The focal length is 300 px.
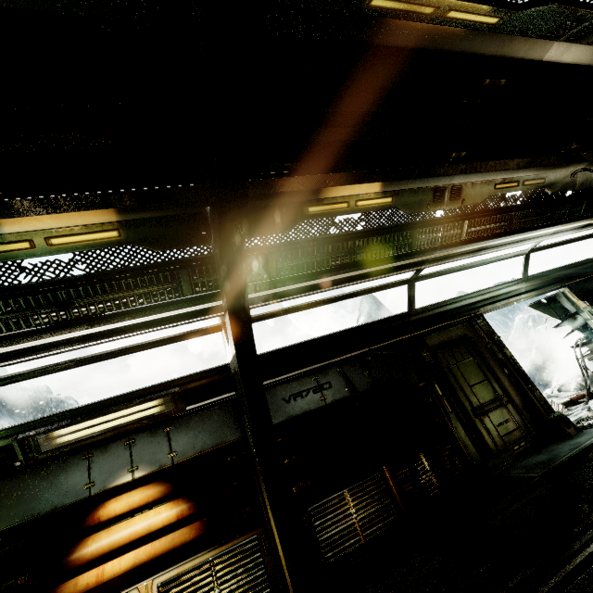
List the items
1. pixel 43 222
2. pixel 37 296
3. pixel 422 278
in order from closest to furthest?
pixel 43 222 < pixel 37 296 < pixel 422 278

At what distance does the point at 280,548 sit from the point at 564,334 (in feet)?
76.7

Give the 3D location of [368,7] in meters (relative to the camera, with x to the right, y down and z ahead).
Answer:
(0.55, -2.20, 2.26)

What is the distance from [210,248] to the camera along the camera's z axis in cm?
367

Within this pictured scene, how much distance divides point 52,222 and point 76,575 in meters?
4.32

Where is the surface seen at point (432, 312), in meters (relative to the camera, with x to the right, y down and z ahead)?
(2.92, 0.35, 6.37)

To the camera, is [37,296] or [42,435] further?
[42,435]

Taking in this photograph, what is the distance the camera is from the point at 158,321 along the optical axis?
12.6 ft

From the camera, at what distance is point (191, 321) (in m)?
4.16

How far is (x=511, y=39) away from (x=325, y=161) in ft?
7.06

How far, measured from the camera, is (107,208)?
2951mm

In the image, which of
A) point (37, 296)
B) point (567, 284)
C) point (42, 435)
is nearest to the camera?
point (37, 296)

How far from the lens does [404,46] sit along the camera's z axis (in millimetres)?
2645

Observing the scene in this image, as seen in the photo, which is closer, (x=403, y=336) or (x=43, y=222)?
(x=43, y=222)

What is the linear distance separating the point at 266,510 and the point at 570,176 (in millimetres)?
8181

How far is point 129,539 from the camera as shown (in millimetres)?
3900

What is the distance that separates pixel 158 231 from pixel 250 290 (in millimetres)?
1321

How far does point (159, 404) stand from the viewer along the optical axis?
14.8 ft

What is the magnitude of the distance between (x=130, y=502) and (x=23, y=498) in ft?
4.22

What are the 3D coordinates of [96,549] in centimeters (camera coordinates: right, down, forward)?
(-255, 324, 379)

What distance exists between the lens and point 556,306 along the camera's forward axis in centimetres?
853

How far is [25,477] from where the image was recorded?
155 inches

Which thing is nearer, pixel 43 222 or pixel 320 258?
pixel 43 222
